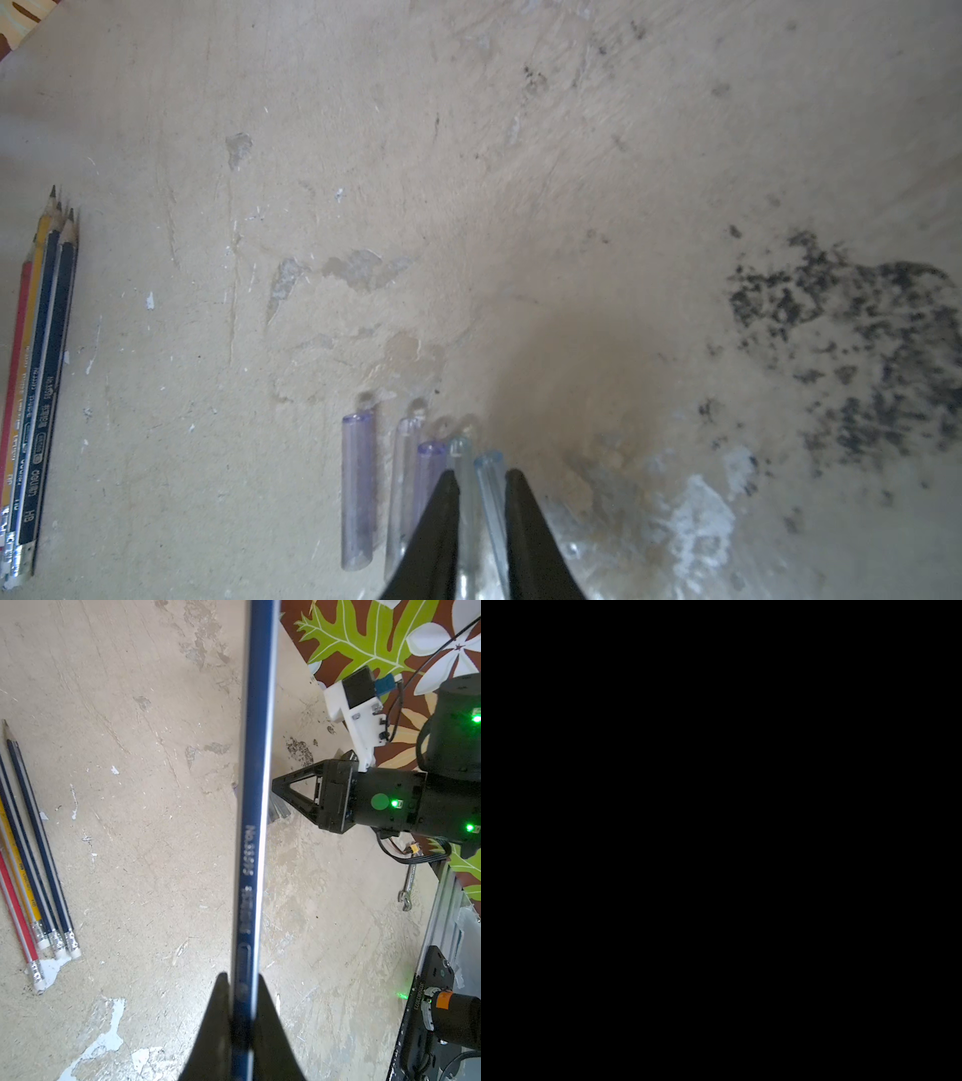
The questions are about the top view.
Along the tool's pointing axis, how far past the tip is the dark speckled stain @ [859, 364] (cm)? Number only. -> 0.8
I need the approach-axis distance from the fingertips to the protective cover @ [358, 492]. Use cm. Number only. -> 1.8
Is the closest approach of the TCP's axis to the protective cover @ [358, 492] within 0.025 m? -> No
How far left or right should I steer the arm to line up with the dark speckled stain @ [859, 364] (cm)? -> right: 9.7
